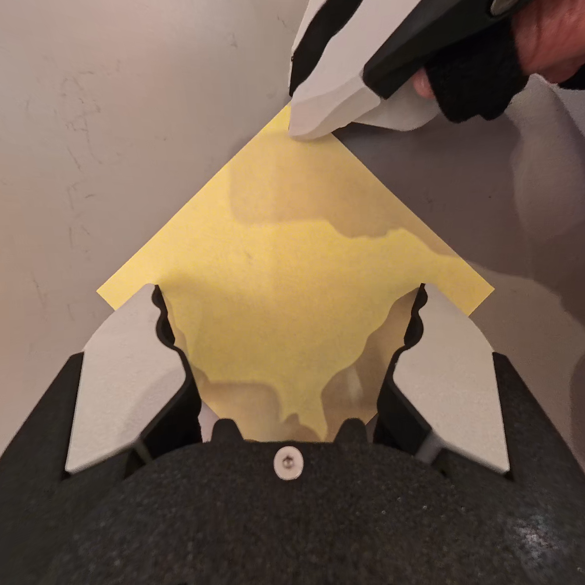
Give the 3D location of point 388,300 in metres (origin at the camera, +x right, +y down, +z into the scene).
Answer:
(0.053, 0.004, 0.135)

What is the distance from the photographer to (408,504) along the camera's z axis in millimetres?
43

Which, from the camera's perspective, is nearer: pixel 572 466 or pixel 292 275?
pixel 572 466

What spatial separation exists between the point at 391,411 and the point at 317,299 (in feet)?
0.241

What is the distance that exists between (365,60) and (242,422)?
0.162m

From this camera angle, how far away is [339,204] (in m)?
0.138

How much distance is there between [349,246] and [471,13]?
8.9 centimetres

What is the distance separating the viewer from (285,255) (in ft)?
0.448

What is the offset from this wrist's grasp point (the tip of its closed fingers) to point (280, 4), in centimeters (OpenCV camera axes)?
(-0.6, -16.0, 0.2)

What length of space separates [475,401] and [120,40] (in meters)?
0.242

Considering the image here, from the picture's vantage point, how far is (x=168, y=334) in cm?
9.6

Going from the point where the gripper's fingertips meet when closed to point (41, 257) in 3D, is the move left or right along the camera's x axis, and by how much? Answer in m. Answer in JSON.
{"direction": "left", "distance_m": 0.137}

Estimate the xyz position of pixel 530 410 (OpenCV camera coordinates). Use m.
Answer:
(0.060, 0.030, 0.062)

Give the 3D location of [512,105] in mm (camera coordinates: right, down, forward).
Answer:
(127, -108, 141)

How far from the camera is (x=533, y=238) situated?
0.137 m

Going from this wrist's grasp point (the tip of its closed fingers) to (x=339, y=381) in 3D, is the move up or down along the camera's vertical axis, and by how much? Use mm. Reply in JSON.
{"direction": "down", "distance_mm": 58}

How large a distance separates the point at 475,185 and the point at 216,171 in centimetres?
14.7

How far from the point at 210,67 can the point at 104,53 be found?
62 millimetres

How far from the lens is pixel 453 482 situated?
0.049 meters

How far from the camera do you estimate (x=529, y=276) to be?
0.136m

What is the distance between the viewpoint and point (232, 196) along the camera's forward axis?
138mm

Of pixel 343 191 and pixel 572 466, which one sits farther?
pixel 343 191

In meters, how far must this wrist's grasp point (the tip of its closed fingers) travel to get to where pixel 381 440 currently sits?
0.101

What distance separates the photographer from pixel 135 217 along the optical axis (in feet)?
0.449

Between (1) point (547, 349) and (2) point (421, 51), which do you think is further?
(1) point (547, 349)
